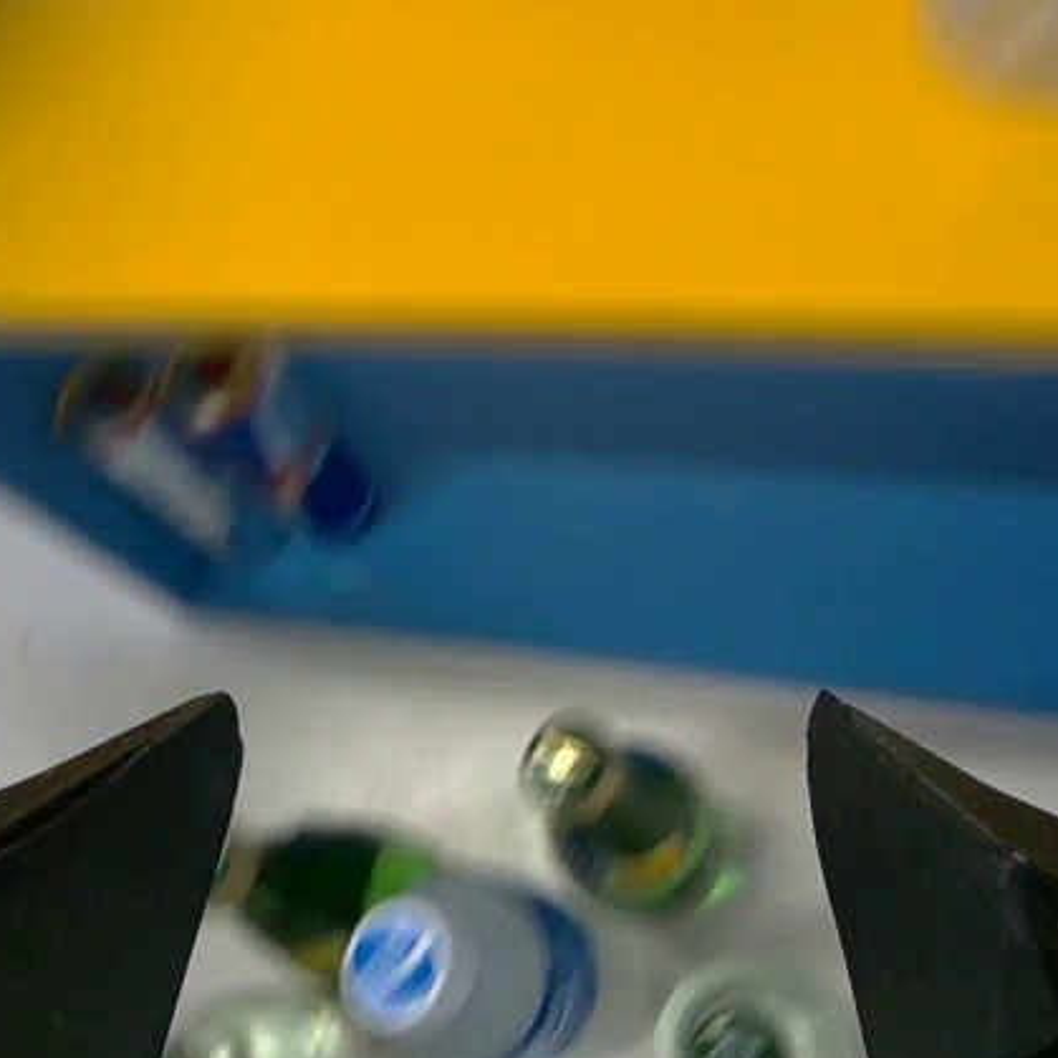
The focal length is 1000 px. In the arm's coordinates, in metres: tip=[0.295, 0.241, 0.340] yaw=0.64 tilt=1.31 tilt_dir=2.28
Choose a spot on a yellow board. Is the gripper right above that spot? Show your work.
Yellow board: at (569, 165)
Where the gripper would land: (743, 941)
Gap right in the picture ~ -0.004 m
Gap up in the picture ~ 0.167 m
Picture right, in the arm's axes = (cos(yaw), sin(yaw)) = (cos(0.64), sin(0.64)) = (0.802, 0.597)
Picture up, in the arm's axes = (-sin(yaw), cos(yaw)) = (-0.597, 0.802)
Move = gap right * picture right + gap up * picture up = -0.004 * (0.802, 0.597) + 0.167 * (-0.597, 0.802) = (-0.103, 0.132) m
Target = tip + move = (0.295, 0.241) + (-0.103, 0.132) = (0.192, 0.373) m
Length of the move = sqrt((-0.103)**2 + 0.132**2) = 0.167 m
Lined up (within 0.02 m)? 0.167 >= 0.02, so no
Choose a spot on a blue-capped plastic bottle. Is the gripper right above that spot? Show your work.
Blue-capped plastic bottle: at (473, 973)
Where the gripper would land: (743, 941)
Gap right in the picture ~ -0.056 m
Gap up in the picture ~ -0.025 m
Picture right, in the arm's axes = (cos(yaw), sin(yaw)) = (cos(0.64), sin(0.64)) = (0.802, 0.597)
Picture up, in the arm's axes = (-sin(yaw), cos(yaw)) = (-0.597, 0.802)
Move = gap right * picture right + gap up * picture up = -0.056 * (0.802, 0.597) + (-0.025) * (-0.597, 0.802) = (-0.030, -0.053) m
Target = tip + move = (0.295, 0.241) + (-0.030, -0.053) = (0.265, 0.188) m
Length of the move = sqrt((-0.030)**2 + (-0.053)**2) = 0.061 m
Lined up (within 0.02 m)? 0.061 >= 0.02, so no
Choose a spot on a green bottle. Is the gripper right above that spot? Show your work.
Green bottle: at (299, 885)
Where the gripper would land: (743, 941)
Gap right in the picture ~ -0.140 m
Gap up in the picture ~ 0.008 m
Picture right, in the arm's axes = (cos(yaw), sin(yaw)) = (cos(0.64), sin(0.64)) = (0.802, 0.597)
Picture up, in the arm's axes = (-sin(yaw), cos(yaw)) = (-0.597, 0.802)
Move = gap right * picture right + gap up * picture up = -0.140 * (0.802, 0.597) + 0.008 * (-0.597, 0.802) = (-0.117, -0.077) m
Target = tip + move = (0.295, 0.241) + (-0.117, -0.077) = (0.178, 0.164) m
Length of the move = sqrt((-0.117)**2 + (-0.077)**2) = 0.140 m
Lined up (within 0.02 m)? 0.140 >= 0.02, so no
